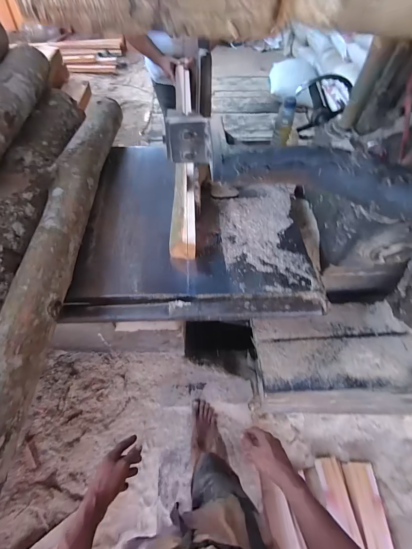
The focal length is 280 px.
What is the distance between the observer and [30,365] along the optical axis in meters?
0.576

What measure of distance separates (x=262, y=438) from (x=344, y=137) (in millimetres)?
867

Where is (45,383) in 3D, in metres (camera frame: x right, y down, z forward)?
(-0.722, 0.472, 1.293)

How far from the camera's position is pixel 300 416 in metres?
1.472

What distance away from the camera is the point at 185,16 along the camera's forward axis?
10.5 centimetres

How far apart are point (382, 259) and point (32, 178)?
1057mm

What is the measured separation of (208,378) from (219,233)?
2.791 feet

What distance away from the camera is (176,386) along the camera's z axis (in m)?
1.396

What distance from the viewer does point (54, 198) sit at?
0.748 metres

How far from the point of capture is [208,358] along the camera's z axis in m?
1.513

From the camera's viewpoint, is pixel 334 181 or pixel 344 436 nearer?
pixel 334 181

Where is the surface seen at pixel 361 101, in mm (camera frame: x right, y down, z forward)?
(455, -512, 765)

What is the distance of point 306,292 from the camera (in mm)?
775

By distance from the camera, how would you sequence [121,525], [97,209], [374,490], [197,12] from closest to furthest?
[197,12]
[97,209]
[121,525]
[374,490]

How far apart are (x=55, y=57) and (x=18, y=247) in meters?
1.667

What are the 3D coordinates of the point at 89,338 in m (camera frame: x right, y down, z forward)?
(-0.552, 0.288, 1.343)

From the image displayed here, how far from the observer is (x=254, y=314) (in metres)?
0.766

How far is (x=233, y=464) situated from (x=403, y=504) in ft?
2.427

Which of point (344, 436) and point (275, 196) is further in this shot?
point (344, 436)

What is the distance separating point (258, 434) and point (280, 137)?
0.900 metres

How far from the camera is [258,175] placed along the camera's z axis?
44.5 cm

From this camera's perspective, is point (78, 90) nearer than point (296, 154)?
No

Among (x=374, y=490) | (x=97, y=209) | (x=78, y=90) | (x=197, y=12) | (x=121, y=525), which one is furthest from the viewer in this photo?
(x=78, y=90)
